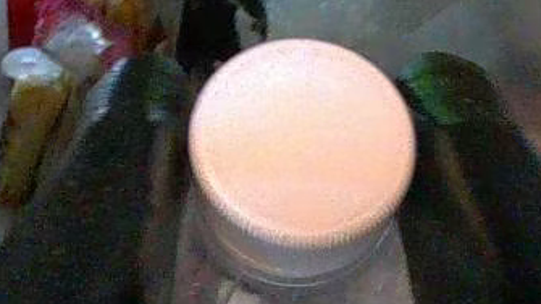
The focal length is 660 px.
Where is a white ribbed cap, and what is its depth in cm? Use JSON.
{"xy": [302, 146], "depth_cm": 8.1}
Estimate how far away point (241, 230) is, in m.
0.078
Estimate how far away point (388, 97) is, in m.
0.085
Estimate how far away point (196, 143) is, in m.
0.081
